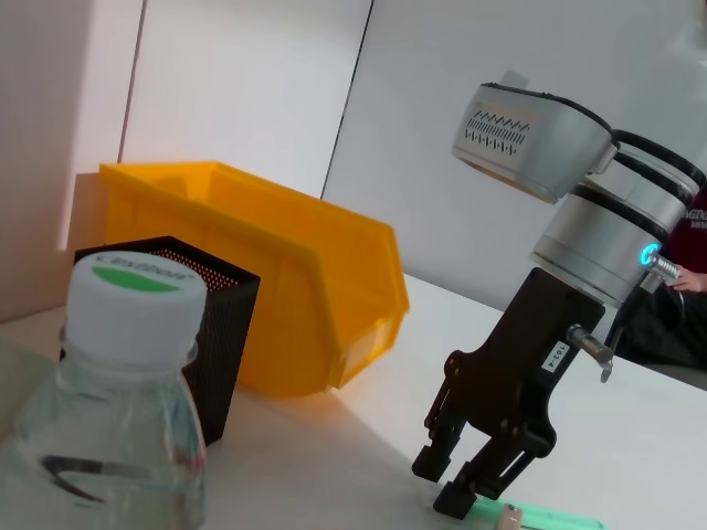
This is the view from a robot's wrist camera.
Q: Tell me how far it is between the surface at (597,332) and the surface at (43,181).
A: 63.7 centimetres.
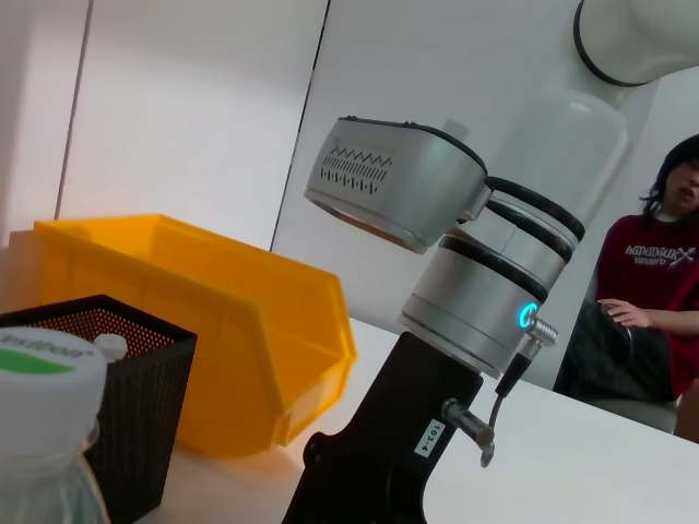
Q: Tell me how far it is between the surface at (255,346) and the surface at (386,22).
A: 53.3 centimetres.
